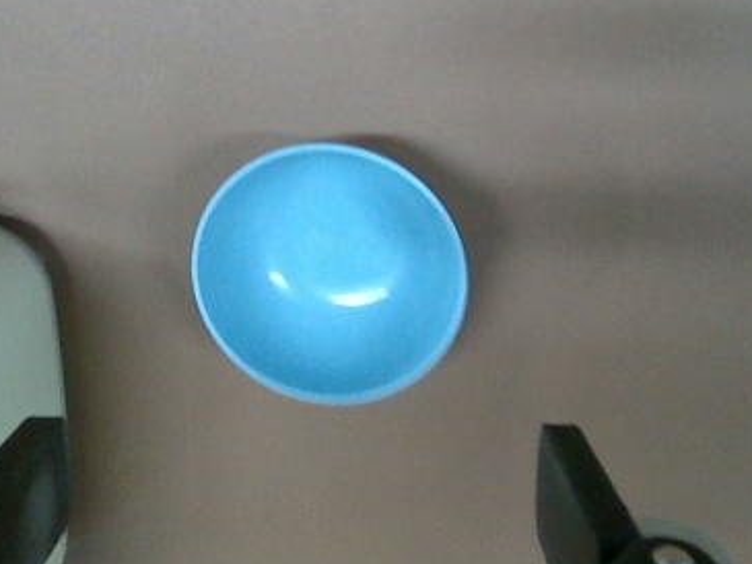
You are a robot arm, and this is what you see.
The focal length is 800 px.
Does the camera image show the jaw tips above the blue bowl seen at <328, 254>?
No.
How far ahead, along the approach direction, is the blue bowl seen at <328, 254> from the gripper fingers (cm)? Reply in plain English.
It's 27cm.
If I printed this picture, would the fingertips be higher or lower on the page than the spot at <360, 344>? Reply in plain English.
In the picture, the fingertips appear lower than the spot at <360, 344>.
